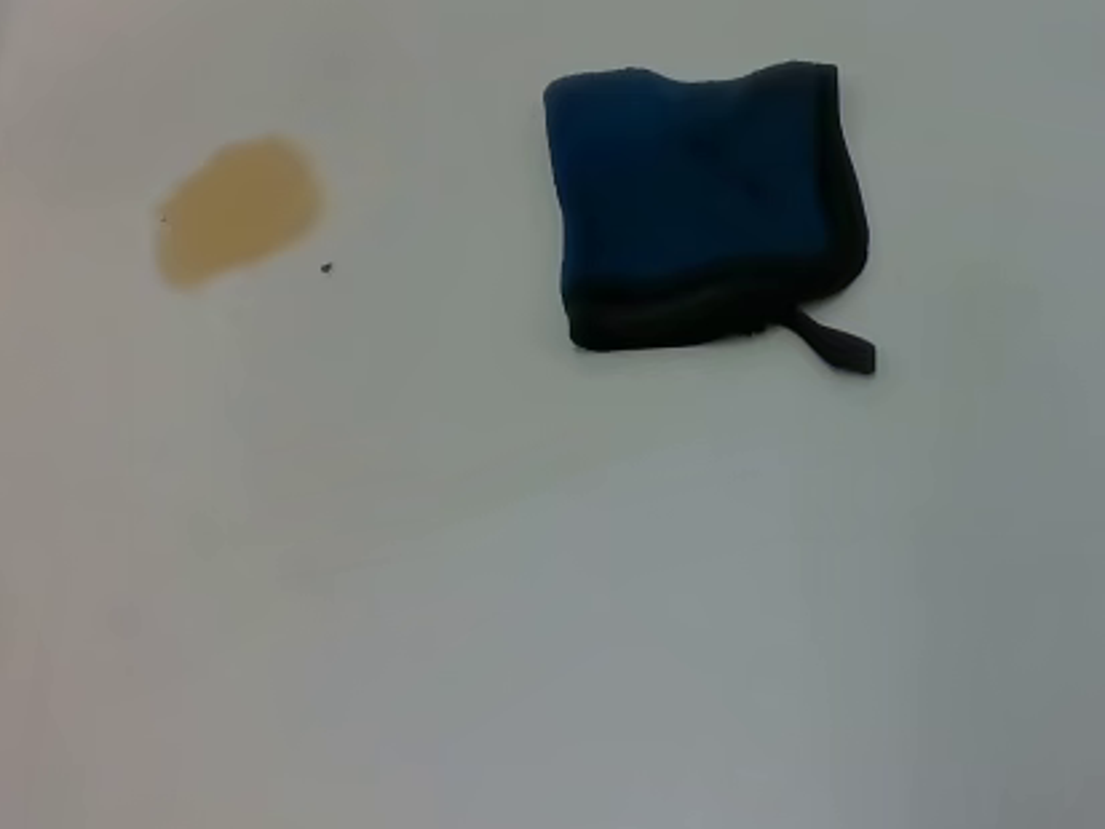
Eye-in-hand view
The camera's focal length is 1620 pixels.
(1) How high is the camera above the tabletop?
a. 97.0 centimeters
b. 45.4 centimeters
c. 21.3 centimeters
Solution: b
